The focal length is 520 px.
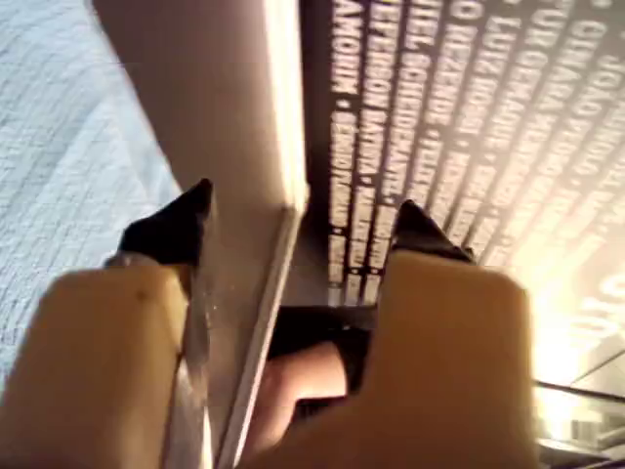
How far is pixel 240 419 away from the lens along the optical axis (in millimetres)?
669
